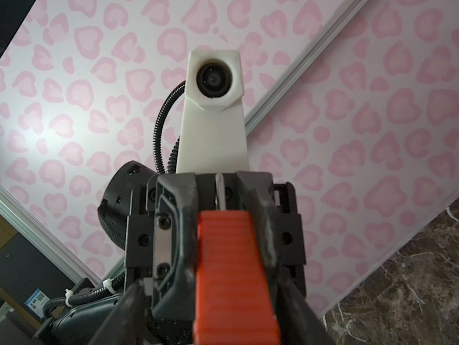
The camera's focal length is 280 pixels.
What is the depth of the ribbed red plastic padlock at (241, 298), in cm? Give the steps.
Real span ≈ 2.0 cm
Edges: (195, 298), (270, 298)
Span in pixels = 270 − 195 = 75 px
Distance = focal length × real span ÷ span in pixels = 280 × 2.0 ÷ 75 = 7.5 cm
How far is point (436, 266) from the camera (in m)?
0.480
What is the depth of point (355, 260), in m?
0.654
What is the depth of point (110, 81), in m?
0.659
